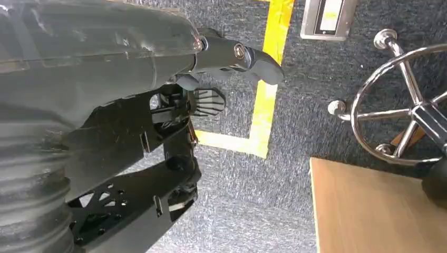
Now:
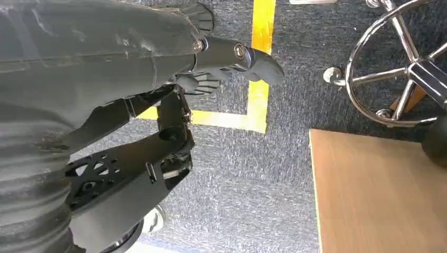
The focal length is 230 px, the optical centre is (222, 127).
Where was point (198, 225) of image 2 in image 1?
[189, 243]
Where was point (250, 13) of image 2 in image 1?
[261, 43]
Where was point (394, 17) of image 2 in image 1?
[401, 62]
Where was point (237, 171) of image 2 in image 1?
[234, 193]
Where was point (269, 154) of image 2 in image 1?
[268, 178]
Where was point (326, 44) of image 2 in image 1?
[333, 78]
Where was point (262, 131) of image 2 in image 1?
[263, 156]
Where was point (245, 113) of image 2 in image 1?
[247, 137]
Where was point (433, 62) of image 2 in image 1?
[436, 107]
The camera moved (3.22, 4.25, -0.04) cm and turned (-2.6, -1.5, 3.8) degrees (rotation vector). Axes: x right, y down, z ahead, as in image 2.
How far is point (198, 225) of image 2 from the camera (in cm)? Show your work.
Match in image 1: (189, 243)
Lens distortion: small
With the camera's turn undone = (189, 243) rotated by (2.6, 1.5, -3.8) degrees = (203, 232)
Parallax in y = 232 - 225 = 7 px, too small to triangulate
Depth by eye ≈ 136.4 cm
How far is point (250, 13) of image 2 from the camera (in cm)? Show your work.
Match in image 1: (261, 43)
Lens distortion: small
With the camera's turn undone = (261, 43) rotated by (2.6, 1.5, -3.8) degrees = (262, 28)
Parallax in y = 28 - 13 = 15 px
Pixels from centre = 28 - 127 = -99 px
Depth = (focal length · move down - pixels from centre · move ahead) / parallax = (230 · 4.25 - (-99) · (-0.04)) / 15 = (977.5 - 3.96) / 15 = 973.54 / 15 = 64.9 cm
